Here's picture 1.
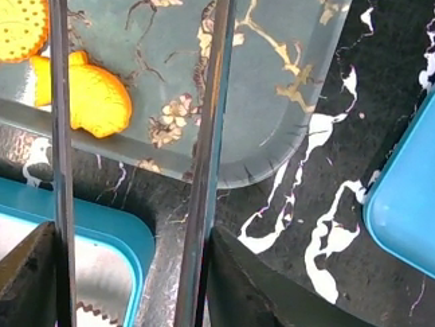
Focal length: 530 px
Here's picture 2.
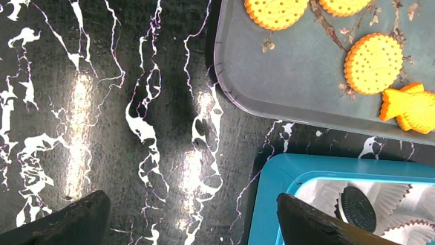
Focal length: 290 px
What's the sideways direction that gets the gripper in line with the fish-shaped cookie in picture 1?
left
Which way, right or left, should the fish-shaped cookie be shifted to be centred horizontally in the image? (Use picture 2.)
left
